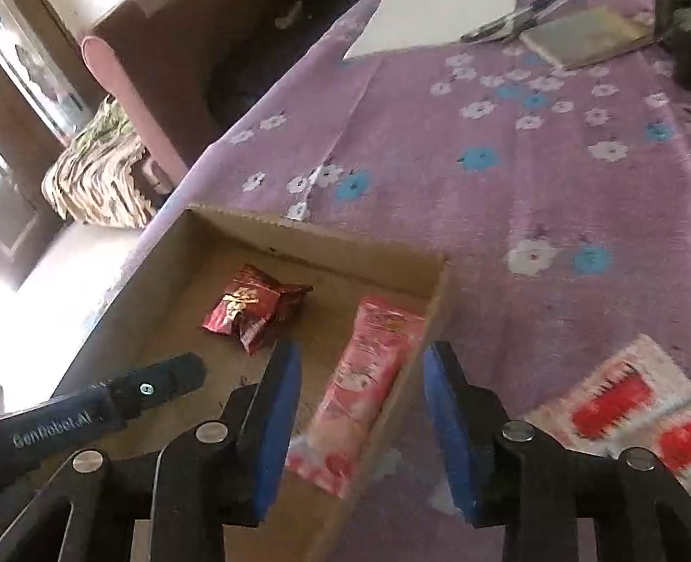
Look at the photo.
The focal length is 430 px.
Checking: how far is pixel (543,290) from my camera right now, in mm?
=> 192 mm
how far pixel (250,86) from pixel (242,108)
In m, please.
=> 0.078 m
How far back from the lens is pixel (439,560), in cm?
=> 14.3 cm
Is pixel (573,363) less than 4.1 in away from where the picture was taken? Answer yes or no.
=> no
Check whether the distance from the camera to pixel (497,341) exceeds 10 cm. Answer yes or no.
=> yes
